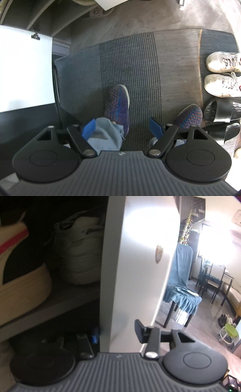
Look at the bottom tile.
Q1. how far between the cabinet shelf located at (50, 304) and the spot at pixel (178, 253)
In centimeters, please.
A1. about 151.1 cm

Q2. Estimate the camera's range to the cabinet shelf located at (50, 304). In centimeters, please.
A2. about 13.5 cm

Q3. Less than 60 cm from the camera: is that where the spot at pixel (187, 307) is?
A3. no

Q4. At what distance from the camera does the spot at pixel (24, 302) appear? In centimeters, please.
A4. about 10.1 cm

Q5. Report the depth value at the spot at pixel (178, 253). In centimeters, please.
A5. about 123.7 cm

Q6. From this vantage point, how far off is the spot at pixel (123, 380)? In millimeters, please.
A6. about 42 mm

